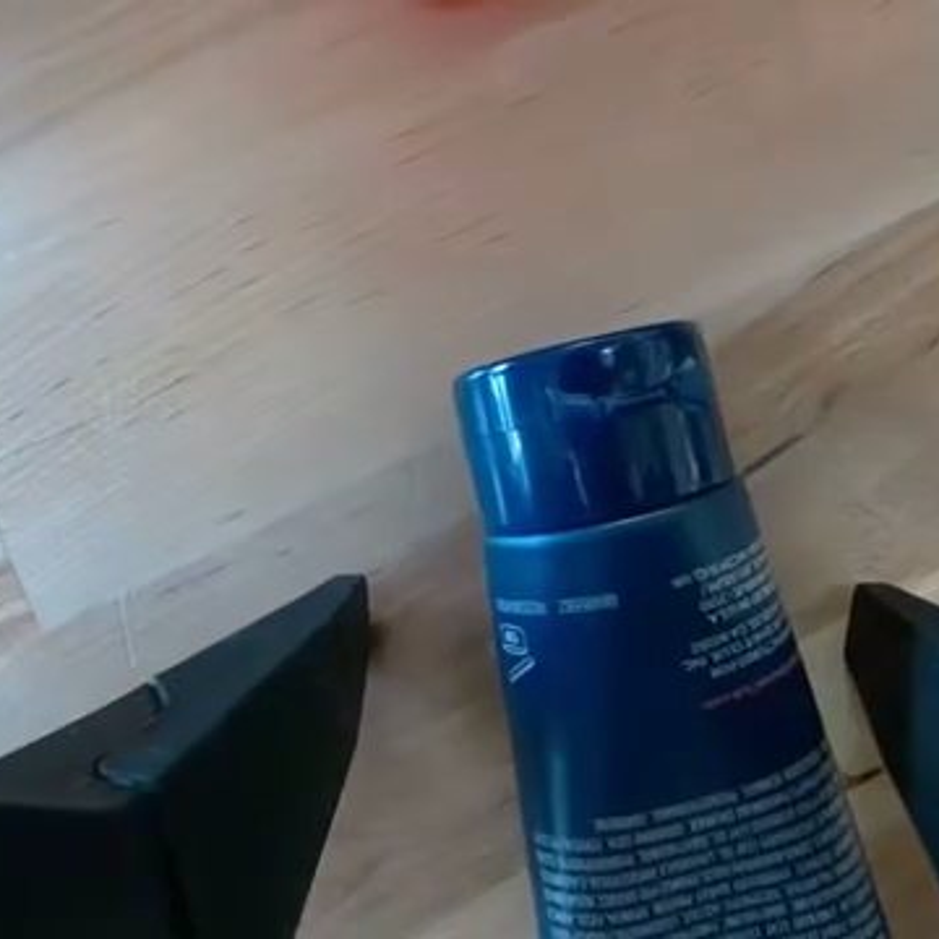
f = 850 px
Question: If the photo were flipped upside down, which of the dark blue tube or the rounded cap near x=590, y=416 would end up nearer the top edge?
A. the rounded cap
B. the dark blue tube
Answer: B.

Question: Which way should the camera pan to bring the dark blue tube to the middle of the frame: right or left?
A. right
B. left
Answer: A.

Question: Suppose a camera move to centre the dark blue tube is too small. Which side of centre will the dark blue tube still be on, right or left?
A. right
B. left
Answer: A.

